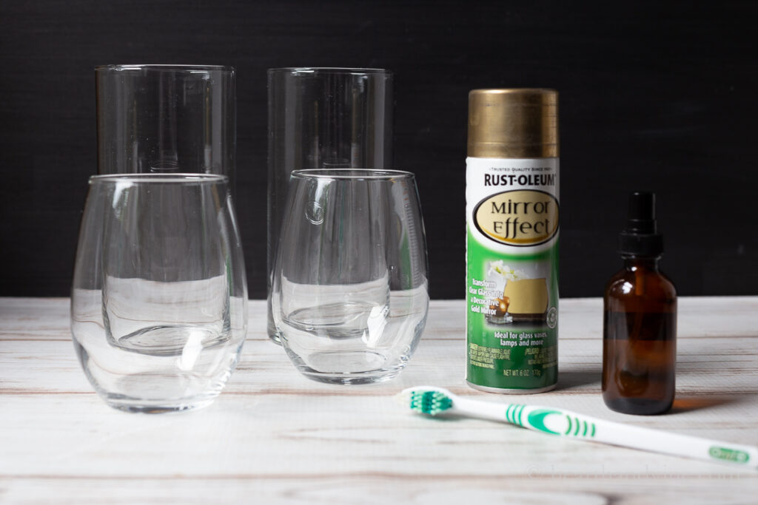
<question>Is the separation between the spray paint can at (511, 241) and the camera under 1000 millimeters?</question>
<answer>Yes</answer>
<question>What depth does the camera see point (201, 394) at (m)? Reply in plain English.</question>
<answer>The distance between the lens and point (201, 394) is 0.755 meters.</answer>
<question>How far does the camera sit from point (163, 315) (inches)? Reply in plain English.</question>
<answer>The range from the camera to point (163, 315) is 29.2 inches.</answer>
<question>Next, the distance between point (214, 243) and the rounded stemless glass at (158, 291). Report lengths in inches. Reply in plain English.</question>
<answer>The straight-line distance between point (214, 243) and the rounded stemless glass at (158, 291) is 1.7 inches.</answer>
